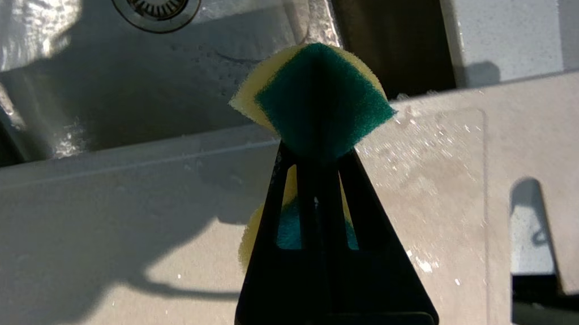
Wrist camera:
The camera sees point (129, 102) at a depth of 0.496 m.
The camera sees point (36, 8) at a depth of 0.438 m.
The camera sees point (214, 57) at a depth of 0.538 m.
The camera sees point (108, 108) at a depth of 0.486 m.
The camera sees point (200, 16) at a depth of 0.522 m.
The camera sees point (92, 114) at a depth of 0.479 m.
